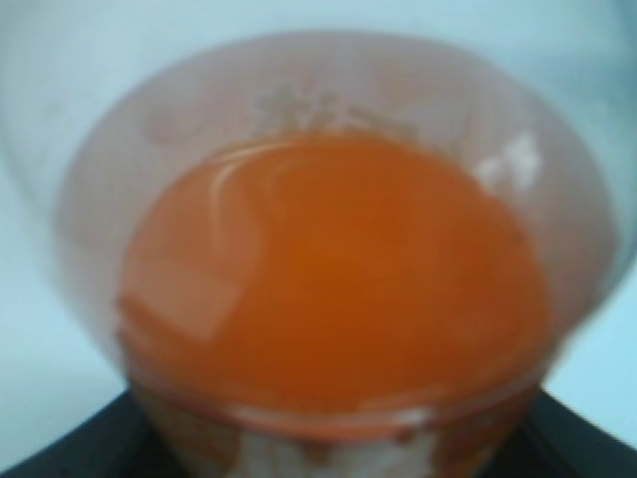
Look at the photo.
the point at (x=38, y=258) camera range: 25.0 cm
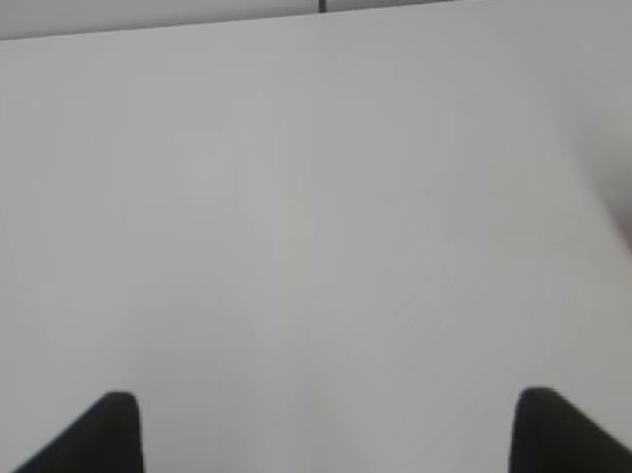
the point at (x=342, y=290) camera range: 45.7 cm
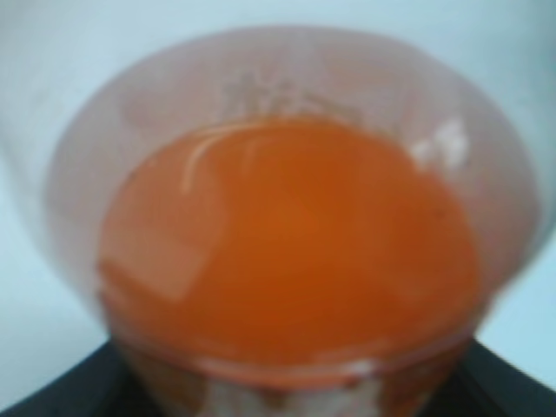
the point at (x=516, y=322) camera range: 20.7 cm
